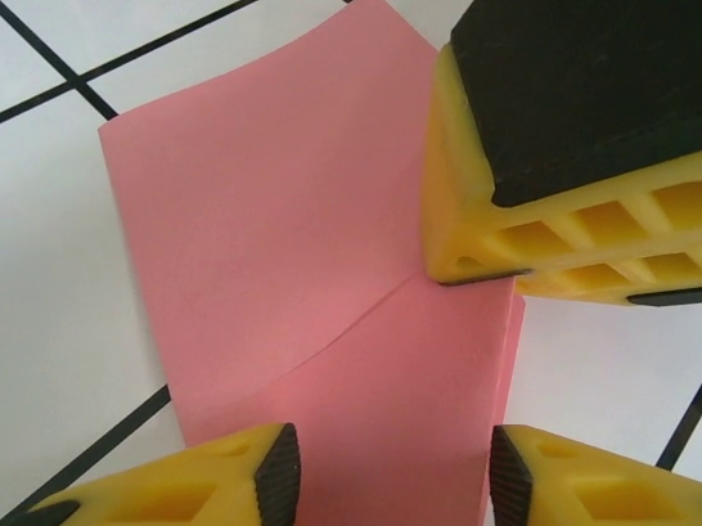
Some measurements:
Distance and direction, both horizontal and vertical, from the gripper's aim to the salmon-pink paper sheet at x=265, y=181, in metres?
Answer: 0.038 left, 0.027 up
fingertips to the white tile at x=68, y=363 under 0.13 m? Write 1 for yes and 0 for no.
Answer: 1
Going 0.03 m along the direction the fingers point: short of the salmon-pink paper sheet at x=265, y=181 still? Write 1 for yes and 0 for no.
Answer: 1
